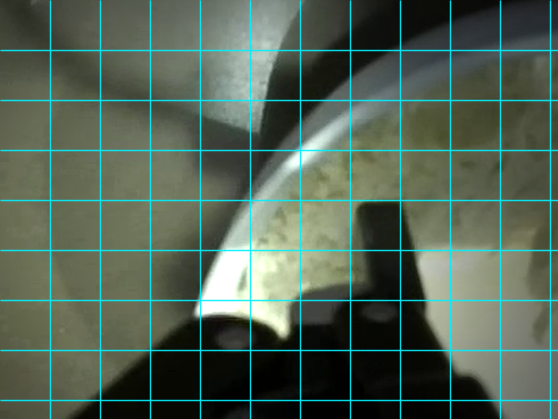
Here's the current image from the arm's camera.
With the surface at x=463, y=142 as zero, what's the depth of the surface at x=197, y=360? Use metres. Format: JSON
{"estimate_m": -0.060}
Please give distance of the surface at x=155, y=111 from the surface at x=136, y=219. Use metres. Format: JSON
{"estimate_m": 0.031}
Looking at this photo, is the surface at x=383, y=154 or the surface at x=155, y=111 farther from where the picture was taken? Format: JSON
{"estimate": "surface at x=155, y=111"}
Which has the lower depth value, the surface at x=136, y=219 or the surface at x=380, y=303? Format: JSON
{"estimate": "surface at x=380, y=303"}
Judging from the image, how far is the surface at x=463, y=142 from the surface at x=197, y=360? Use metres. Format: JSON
{"estimate_m": 0.079}
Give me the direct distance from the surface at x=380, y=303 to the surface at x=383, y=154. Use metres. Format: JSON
{"estimate_m": 0.055}
